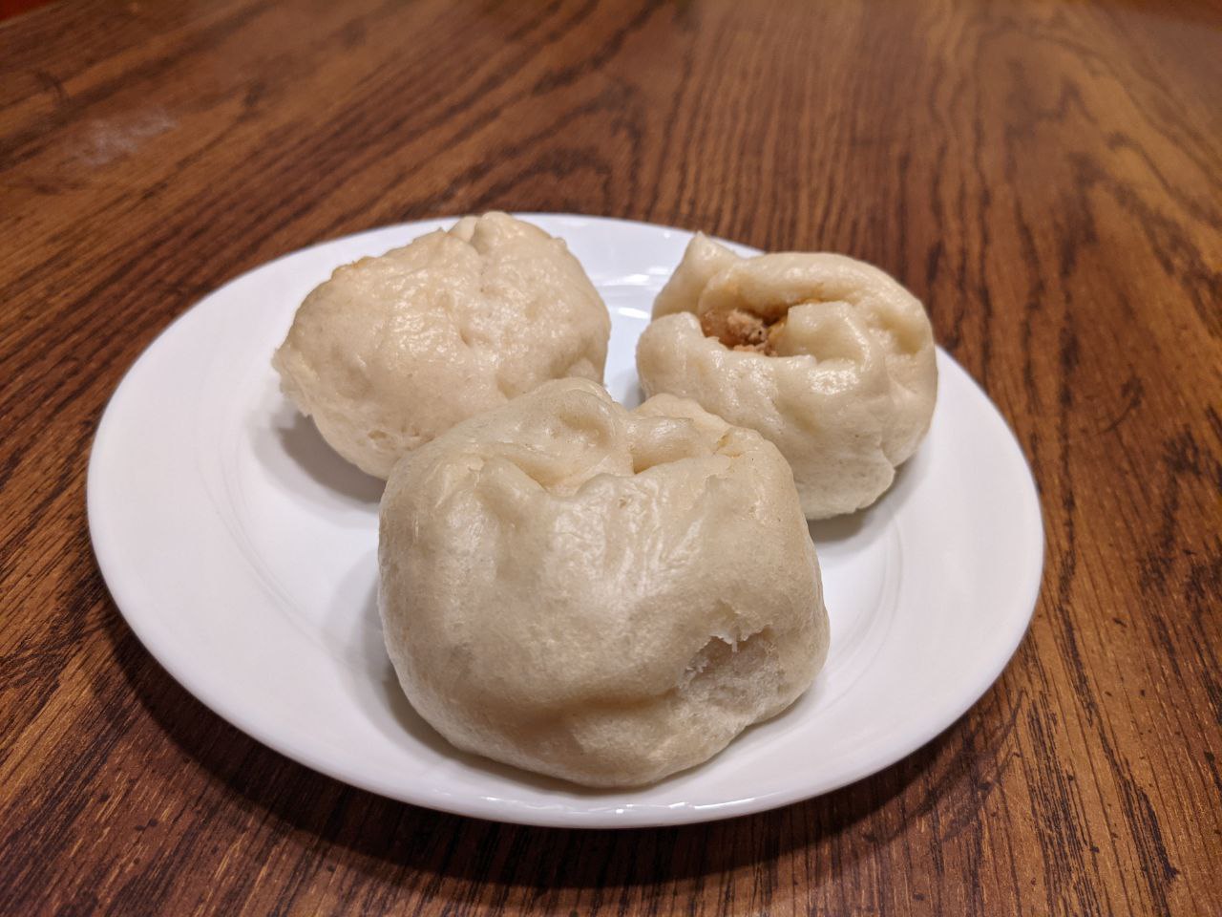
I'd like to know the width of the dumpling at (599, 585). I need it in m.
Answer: 0.081 meters
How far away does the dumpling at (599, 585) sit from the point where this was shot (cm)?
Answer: 24.2 centimeters
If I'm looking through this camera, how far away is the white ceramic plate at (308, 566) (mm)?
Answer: 290 millimeters
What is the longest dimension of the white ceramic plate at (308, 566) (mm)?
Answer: 196 millimeters
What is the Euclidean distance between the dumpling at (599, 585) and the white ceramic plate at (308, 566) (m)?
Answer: 0.078 meters
